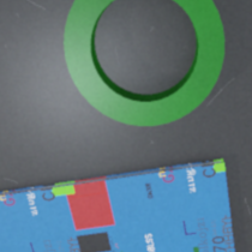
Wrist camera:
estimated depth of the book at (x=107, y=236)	16.2 in
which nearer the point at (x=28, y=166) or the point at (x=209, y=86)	the point at (x=209, y=86)
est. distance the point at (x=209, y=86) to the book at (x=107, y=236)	6.2 in
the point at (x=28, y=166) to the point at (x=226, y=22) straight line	7.7 in
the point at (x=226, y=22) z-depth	14.3 in
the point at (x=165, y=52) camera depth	14.6 in
